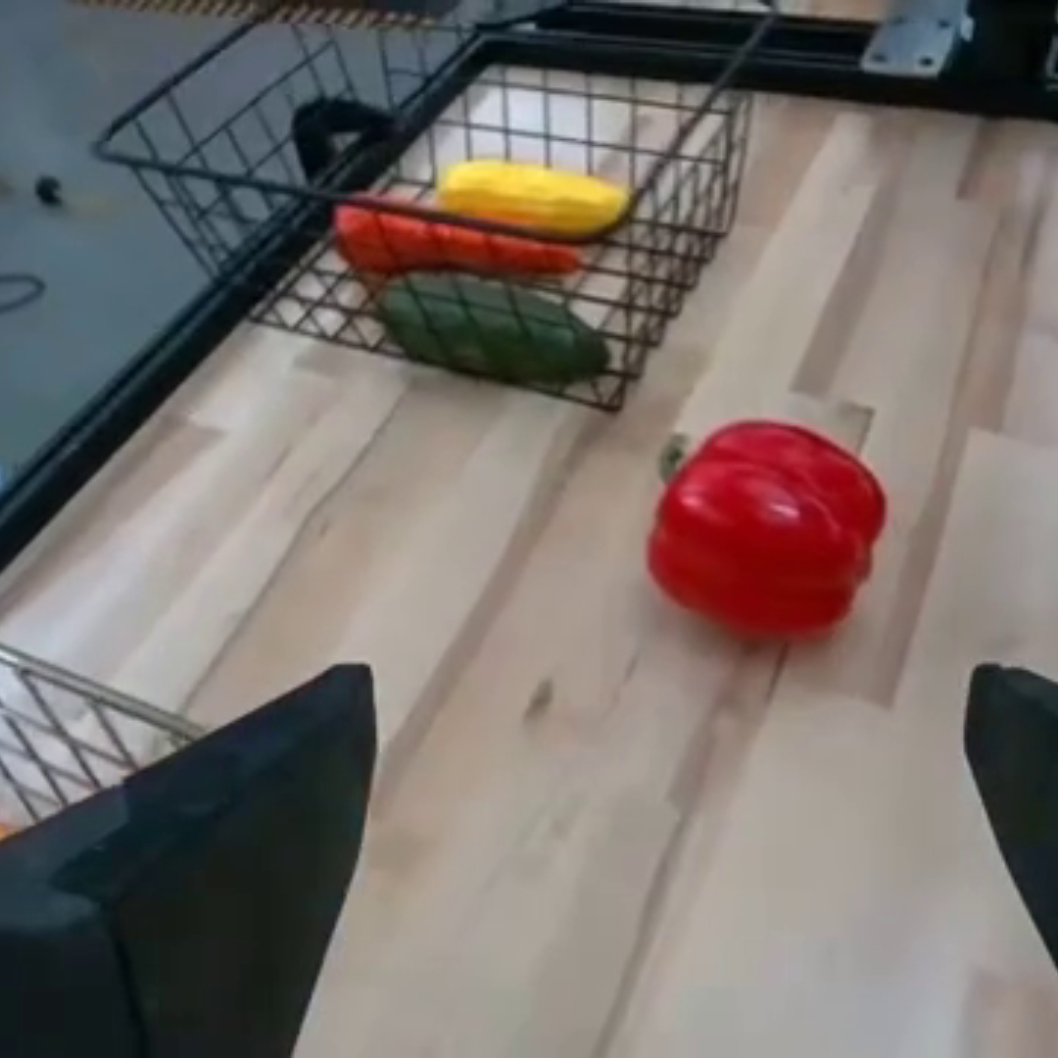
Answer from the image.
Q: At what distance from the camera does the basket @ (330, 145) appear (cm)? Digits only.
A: 64.0
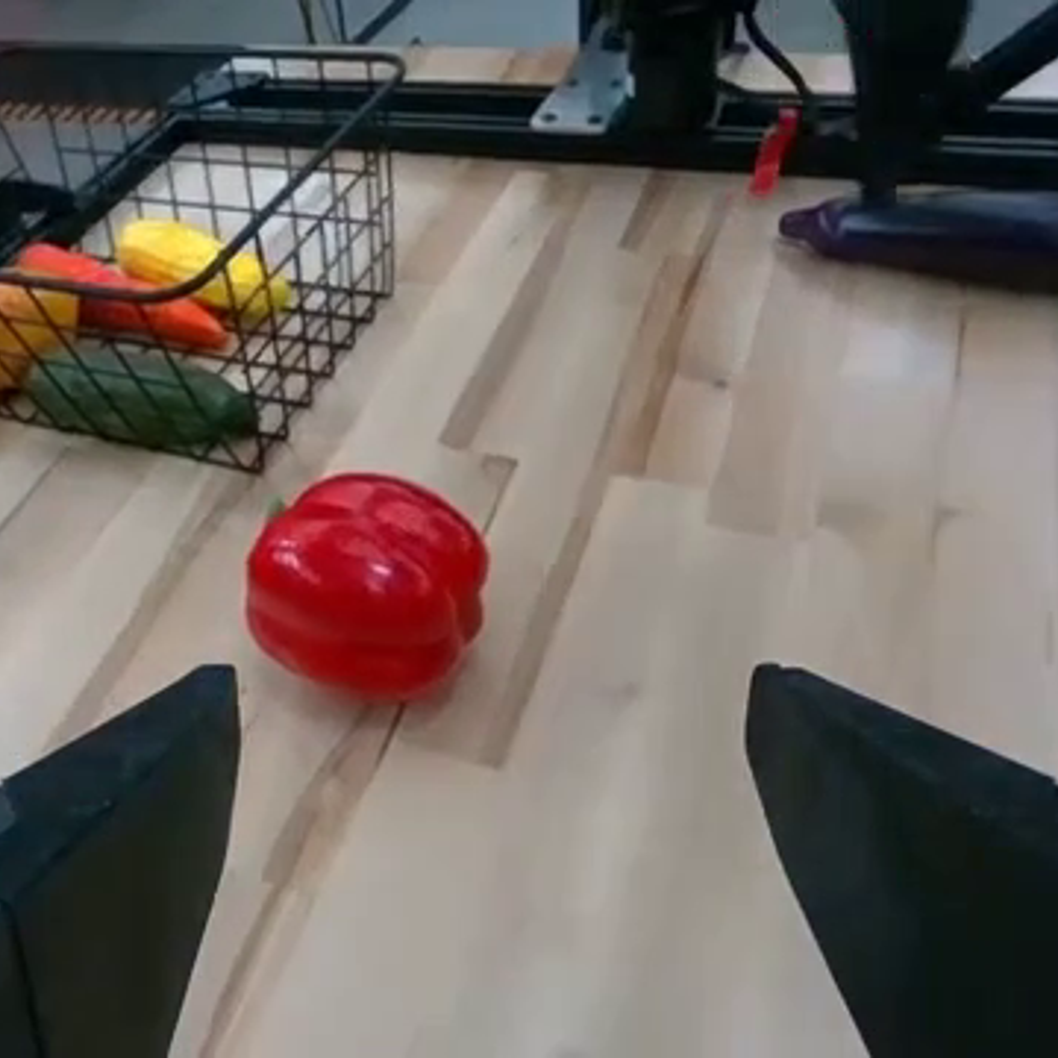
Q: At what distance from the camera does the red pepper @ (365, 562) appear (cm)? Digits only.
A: 32.5
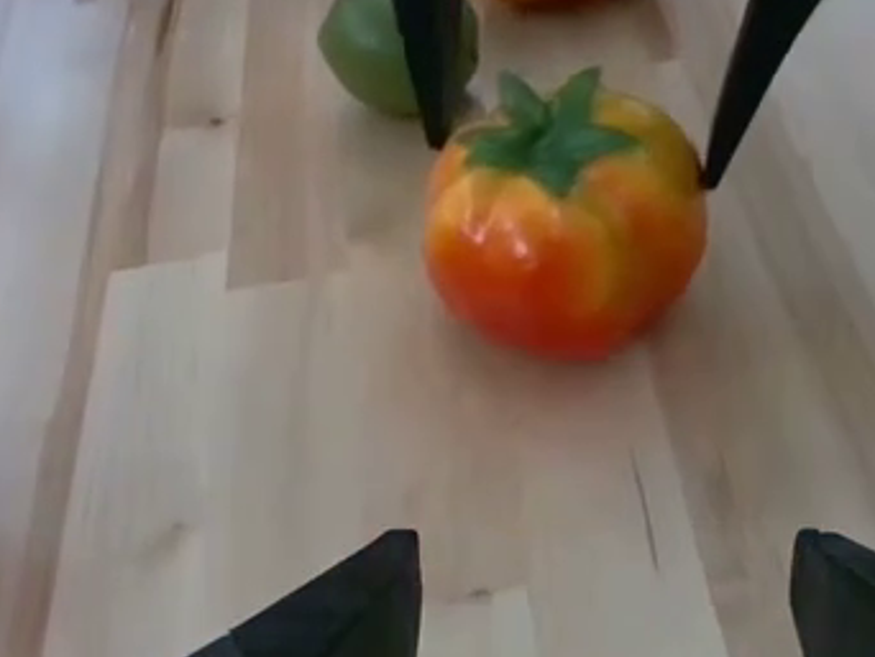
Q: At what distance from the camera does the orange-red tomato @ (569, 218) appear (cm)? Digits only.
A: 20.6
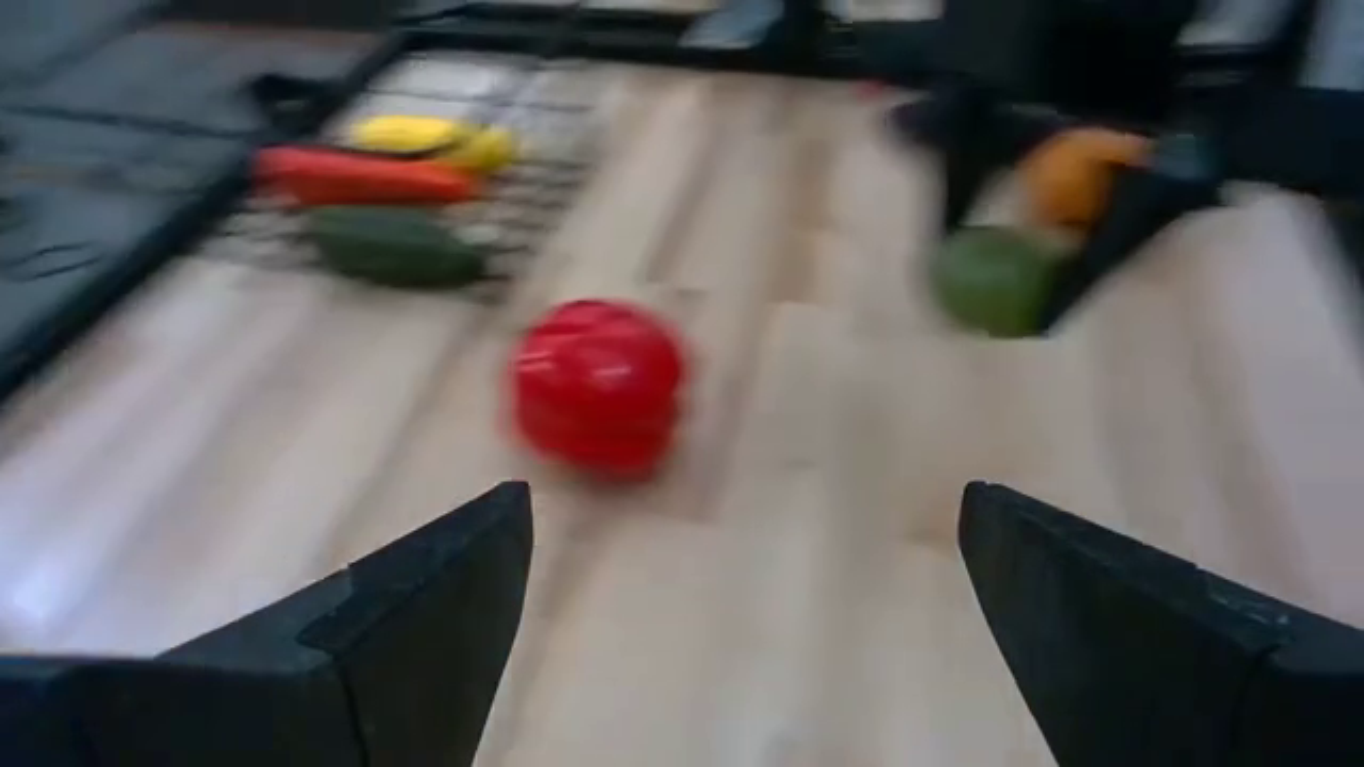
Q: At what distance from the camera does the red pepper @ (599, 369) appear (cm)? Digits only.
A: 29.8
